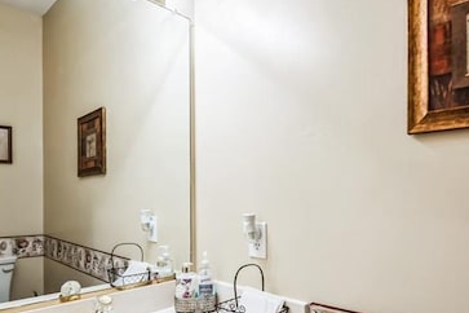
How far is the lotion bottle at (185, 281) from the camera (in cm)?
135.8
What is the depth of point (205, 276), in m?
1.36
